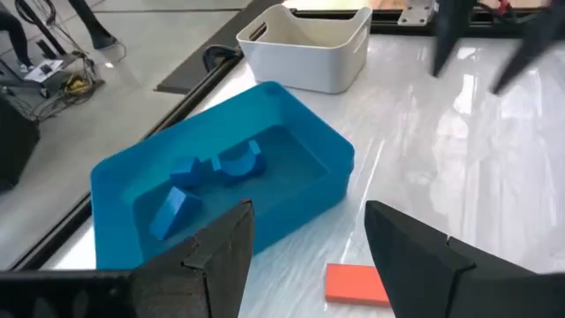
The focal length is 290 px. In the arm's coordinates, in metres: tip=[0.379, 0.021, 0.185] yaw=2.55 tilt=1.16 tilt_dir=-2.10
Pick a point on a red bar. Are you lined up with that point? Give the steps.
Red bar: at (357, 286)
Going straight down, the gripper lands: below the picture
Gap right in the picture ≈ 0.029 m
Gap up in the picture ≈ 0.036 m
Picture right, in the arm's axes = (cos(yaw), sin(yaw)) = (cos(2.55), sin(2.55)) = (-0.830, 0.558)
Picture up, in the arm's axes = (-sin(yaw), cos(yaw)) = (-0.558, -0.830)
Move = gap right × picture right + gap up × picture up = 0.029 × (-0.830, 0.558) + 0.036 × (-0.558, -0.830) = (-0.044, -0.014) m
Goal = tip + move = (0.379, 0.021) + (-0.044, -0.014) = (0.335, 0.007) m
Distance to move = √((-0.044)² + (-0.014)²) = 0.046 m
Lined up (within 0.02 m)? 0.046 ≥ 0.02, so no
